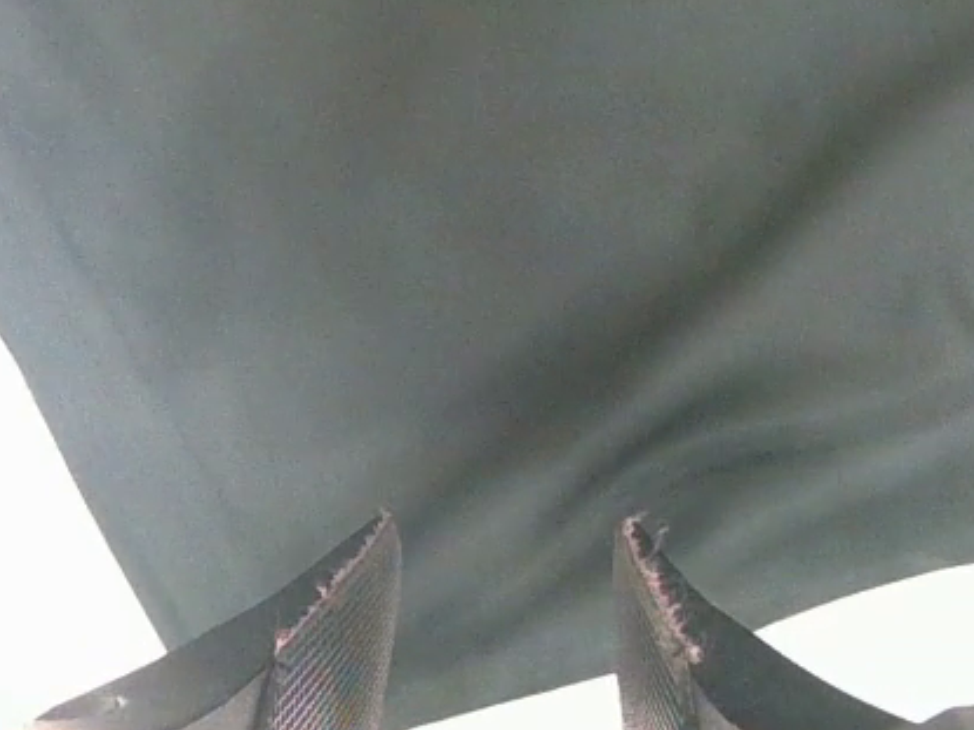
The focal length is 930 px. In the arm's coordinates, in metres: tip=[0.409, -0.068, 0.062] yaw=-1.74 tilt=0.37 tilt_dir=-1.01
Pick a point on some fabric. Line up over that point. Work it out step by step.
Fabric: pixel (562, 212)
Spot straight below the gripper: (441, 370)
Offset right in the picture ≈ 0.025 m
Offset up in the picture ≈ 0.033 m
Picture right, in the arm's axes = (cos(yaw), sin(yaw)) = (cos(-1.74), sin(-1.74)) = (-0.168, -0.986)
Picture up, in the arm's axes = (-sin(yaw), cos(yaw)) = (0.986, -0.168)
Move = offset right · picture right + offset up · picture up = 0.025 · (-0.168, -0.986) + 0.033 · (0.986, -0.168) = (0.028, -0.030) m
Target = tip + move = (0.409, -0.068) + (0.028, -0.030) = (0.437, -0.098) m
Distance to move = √(0.028² + (-0.030)²) = 0.041 m
Already lined up (within 0.02 m)? 0.041 ≥ 0.02, so no
